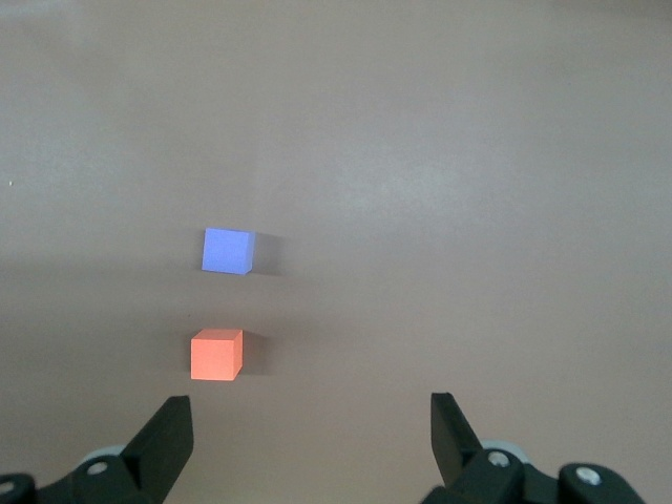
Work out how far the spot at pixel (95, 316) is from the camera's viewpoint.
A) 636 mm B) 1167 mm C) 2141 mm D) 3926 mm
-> A) 636 mm
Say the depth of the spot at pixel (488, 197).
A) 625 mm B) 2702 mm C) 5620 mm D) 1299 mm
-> A) 625 mm
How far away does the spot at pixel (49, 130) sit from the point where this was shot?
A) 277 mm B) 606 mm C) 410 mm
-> B) 606 mm
